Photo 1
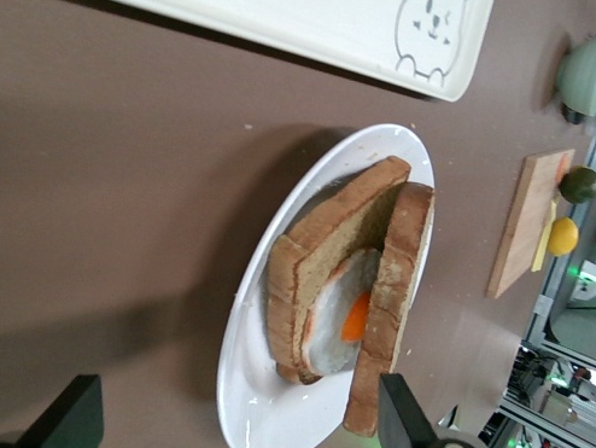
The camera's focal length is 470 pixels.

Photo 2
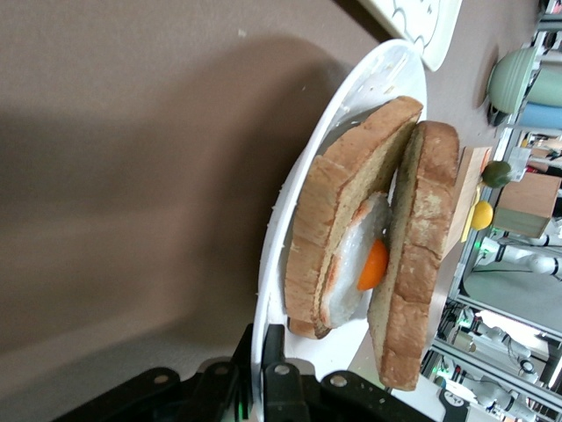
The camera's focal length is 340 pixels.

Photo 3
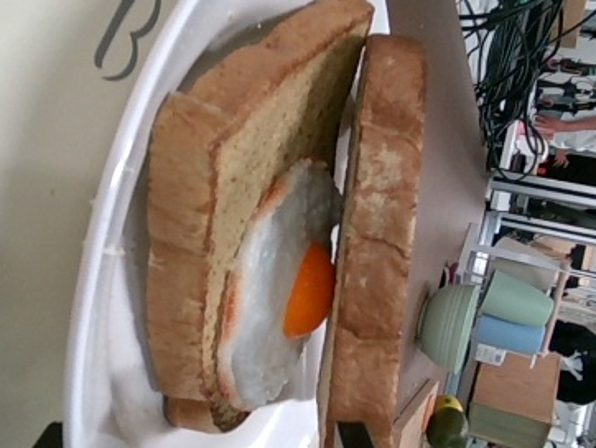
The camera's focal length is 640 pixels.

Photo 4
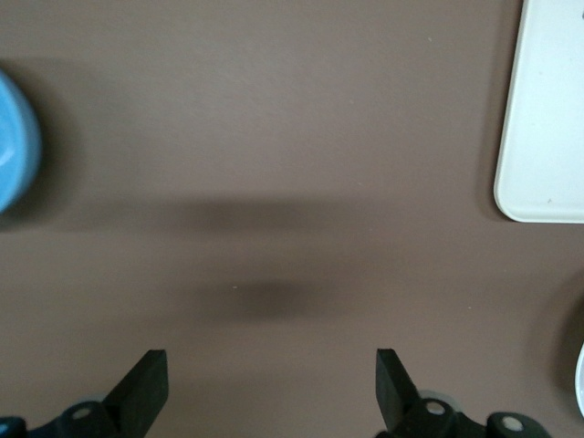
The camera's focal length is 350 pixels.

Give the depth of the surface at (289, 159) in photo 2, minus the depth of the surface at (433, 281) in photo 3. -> -721 mm
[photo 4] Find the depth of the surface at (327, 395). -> Around 352 mm
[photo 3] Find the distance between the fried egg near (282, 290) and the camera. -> Around 198 mm
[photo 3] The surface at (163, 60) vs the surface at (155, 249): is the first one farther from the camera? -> No
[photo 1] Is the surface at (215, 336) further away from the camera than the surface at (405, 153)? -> No
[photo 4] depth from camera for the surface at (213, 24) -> Around 270 mm
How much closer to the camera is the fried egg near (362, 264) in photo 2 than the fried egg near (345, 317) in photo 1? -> 106 mm
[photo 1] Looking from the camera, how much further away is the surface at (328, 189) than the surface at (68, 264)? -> Around 94 mm
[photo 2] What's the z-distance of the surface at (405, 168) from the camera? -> Around 180 mm
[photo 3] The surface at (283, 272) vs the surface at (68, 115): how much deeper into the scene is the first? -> Around 46 mm
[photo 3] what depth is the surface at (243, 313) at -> Around 182 mm
